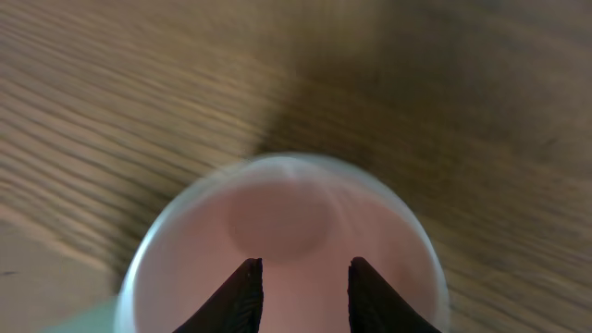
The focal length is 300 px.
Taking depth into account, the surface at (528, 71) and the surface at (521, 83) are 0.6cm apart.
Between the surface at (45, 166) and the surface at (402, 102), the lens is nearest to the surface at (402, 102).
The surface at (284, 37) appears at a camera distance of 15.6cm.
